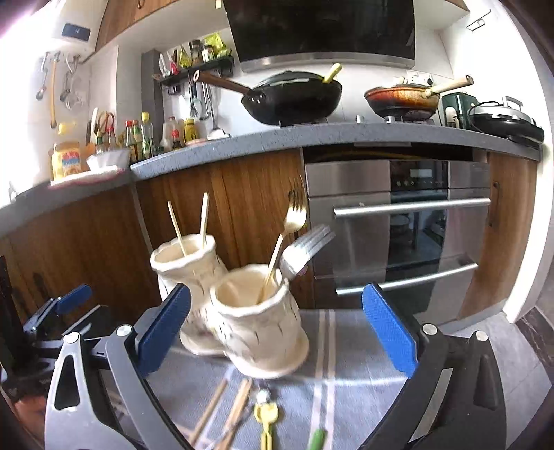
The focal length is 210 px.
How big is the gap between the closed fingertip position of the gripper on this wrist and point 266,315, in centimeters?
6.5

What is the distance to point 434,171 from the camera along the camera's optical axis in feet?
1.349

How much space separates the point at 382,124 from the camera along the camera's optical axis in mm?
372

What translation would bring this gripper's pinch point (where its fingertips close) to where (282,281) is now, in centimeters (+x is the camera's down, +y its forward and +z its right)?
(1.5, 7.1, 0.7)

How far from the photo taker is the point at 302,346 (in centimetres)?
22.7

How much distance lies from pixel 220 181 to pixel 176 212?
0.154 meters

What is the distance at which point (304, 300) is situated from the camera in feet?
1.874

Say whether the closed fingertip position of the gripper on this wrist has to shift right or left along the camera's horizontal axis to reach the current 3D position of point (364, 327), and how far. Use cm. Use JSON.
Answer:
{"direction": "right", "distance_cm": 12.6}

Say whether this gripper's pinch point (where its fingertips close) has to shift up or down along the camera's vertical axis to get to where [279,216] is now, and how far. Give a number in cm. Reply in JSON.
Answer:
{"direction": "up", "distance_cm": 6.1}

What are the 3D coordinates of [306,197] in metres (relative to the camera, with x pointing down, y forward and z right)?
(-0.068, 0.475, 0.073)

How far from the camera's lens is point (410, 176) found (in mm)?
426

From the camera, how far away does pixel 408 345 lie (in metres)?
0.058

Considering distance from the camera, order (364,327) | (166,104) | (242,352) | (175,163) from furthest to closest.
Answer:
(166,104)
(175,163)
(364,327)
(242,352)

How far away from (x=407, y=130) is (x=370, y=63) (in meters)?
0.756

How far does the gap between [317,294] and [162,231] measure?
1.541ft

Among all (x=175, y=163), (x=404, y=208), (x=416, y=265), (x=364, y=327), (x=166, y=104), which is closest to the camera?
(x=364, y=327)

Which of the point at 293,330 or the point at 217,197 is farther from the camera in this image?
the point at 217,197

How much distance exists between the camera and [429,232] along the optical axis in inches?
18.30

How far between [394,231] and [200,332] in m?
0.480

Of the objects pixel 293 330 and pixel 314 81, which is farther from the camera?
pixel 314 81

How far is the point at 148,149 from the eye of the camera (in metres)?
0.719

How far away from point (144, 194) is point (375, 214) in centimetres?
59.6

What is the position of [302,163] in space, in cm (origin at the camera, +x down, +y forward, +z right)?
(-13.9, 45.3, 6.1)

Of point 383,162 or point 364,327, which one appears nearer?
point 364,327

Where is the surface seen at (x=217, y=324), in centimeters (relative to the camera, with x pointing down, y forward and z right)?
(9.9, 19.6, -5.8)

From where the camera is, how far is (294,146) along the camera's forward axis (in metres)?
0.414

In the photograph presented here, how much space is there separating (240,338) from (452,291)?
28.90 inches
